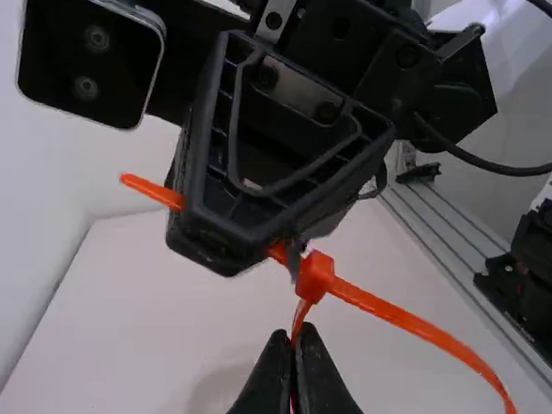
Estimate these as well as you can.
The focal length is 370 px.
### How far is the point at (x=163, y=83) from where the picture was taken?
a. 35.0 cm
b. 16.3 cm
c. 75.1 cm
b

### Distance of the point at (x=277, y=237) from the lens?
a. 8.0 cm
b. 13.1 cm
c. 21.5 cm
a

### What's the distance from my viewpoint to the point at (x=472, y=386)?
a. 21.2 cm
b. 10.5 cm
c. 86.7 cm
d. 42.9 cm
d

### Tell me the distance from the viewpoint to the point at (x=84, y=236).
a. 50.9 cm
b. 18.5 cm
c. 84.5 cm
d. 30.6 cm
c

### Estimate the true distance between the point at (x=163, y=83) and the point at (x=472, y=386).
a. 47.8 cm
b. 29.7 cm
a

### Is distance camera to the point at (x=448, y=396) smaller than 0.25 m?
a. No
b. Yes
a

